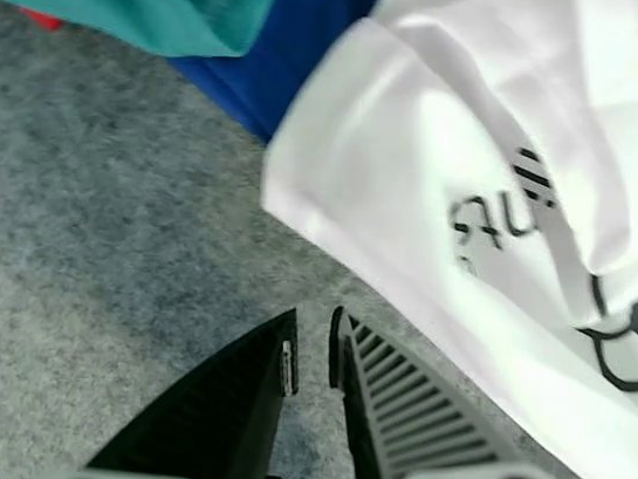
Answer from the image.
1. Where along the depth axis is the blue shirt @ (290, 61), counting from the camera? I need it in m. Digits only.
0.153
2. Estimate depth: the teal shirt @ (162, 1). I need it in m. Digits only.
0.128
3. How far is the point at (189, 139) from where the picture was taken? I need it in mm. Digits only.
168
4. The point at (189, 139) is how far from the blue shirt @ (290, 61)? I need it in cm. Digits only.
4.1
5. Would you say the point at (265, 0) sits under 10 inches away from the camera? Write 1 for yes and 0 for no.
1
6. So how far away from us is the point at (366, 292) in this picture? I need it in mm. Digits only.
189
